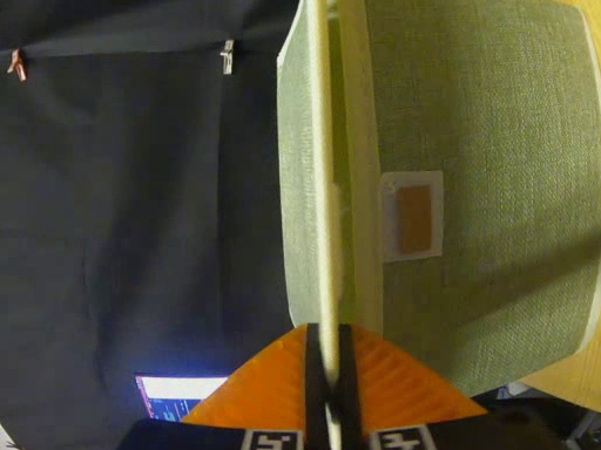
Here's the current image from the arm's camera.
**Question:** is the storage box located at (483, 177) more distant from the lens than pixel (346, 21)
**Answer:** Yes.

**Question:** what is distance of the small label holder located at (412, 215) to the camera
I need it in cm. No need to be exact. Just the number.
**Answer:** 15

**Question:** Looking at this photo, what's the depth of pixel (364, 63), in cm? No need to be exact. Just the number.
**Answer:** 13

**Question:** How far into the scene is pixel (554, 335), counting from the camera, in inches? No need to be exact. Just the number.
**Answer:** 7

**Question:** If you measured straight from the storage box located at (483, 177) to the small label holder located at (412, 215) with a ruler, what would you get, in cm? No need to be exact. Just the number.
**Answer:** 4

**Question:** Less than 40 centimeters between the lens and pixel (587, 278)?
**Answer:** Yes.

